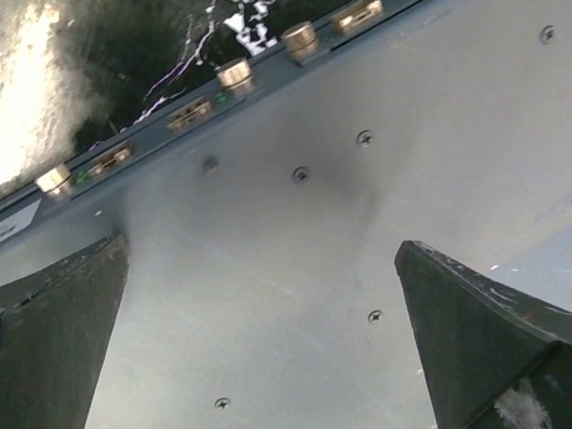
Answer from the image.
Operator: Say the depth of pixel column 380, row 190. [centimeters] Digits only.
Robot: 16.6
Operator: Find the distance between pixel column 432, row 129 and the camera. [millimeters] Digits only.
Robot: 161
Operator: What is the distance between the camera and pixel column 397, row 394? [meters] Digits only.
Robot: 0.215
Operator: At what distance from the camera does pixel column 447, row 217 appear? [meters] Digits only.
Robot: 0.179
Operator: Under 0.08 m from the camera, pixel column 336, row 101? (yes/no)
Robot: No
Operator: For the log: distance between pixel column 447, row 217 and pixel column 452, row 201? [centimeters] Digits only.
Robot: 0.6
